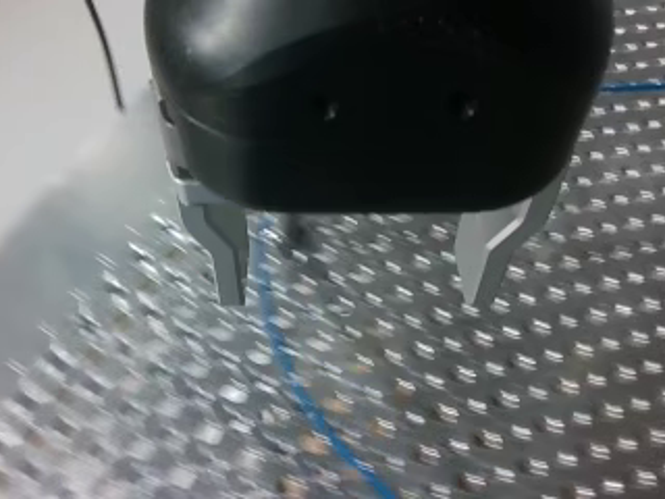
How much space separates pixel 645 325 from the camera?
293mm

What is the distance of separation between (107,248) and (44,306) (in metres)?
0.038

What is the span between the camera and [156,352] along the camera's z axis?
10.58 inches

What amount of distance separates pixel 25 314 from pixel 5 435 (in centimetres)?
5.2

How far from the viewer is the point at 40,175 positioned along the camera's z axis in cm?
31.1

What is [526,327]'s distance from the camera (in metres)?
0.288

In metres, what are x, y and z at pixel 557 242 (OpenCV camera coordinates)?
(0.109, -0.003, 0.312)

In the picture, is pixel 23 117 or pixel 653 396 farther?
pixel 23 117

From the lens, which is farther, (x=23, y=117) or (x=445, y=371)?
(x=23, y=117)

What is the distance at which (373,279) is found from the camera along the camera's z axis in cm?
29.4

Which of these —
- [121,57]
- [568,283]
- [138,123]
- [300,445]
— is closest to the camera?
[300,445]

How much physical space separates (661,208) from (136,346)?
0.867 feet

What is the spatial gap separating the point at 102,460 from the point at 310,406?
86mm

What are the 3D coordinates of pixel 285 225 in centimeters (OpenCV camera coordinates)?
(-2.3, -1.2, 30.5)

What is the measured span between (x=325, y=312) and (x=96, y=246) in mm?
111

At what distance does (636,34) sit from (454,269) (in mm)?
209

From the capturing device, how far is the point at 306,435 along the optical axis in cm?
25.7

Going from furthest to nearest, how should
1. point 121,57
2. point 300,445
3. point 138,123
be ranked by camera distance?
point 121,57 > point 138,123 > point 300,445

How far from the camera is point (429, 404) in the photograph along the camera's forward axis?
0.877ft

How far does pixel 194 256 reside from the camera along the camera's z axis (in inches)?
11.52

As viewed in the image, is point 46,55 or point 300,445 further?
point 46,55

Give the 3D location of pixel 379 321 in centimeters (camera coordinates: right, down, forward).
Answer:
(2.1, 3.2, 28.4)

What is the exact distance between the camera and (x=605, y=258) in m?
0.309
